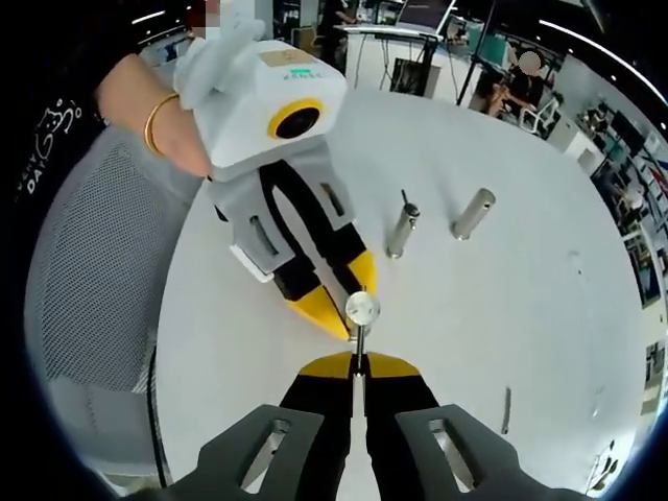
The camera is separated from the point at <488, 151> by 13.0 in.
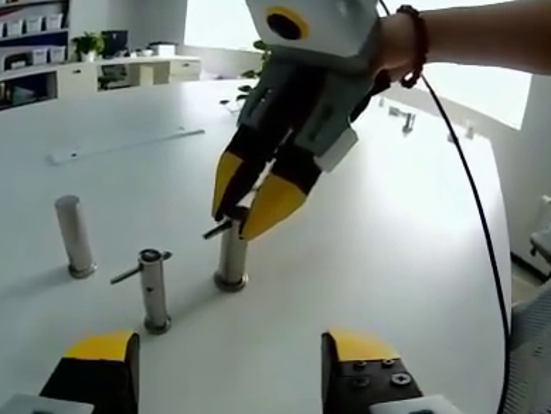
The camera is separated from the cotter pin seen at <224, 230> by 8.2 in.
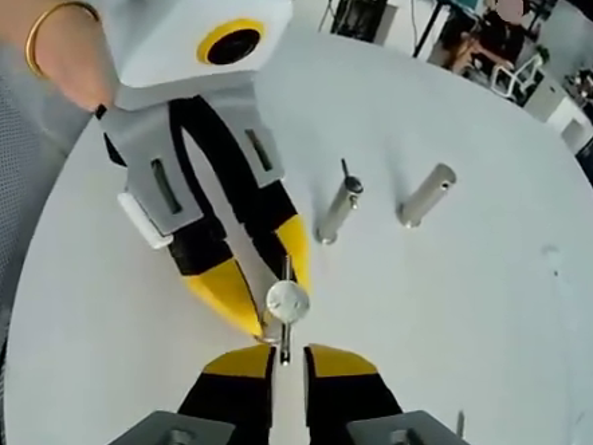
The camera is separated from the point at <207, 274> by 4.8 in.
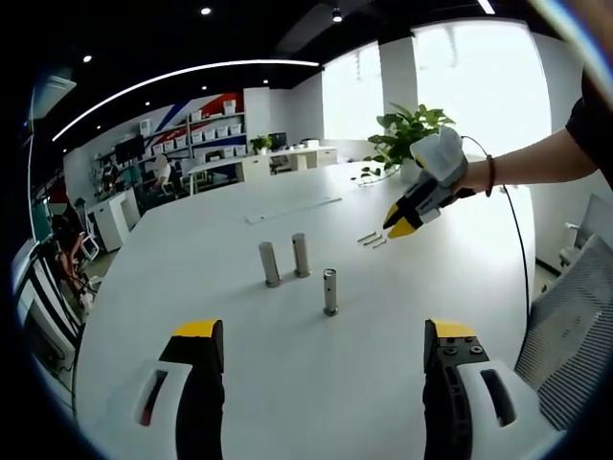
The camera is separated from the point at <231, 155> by 172.6 in.
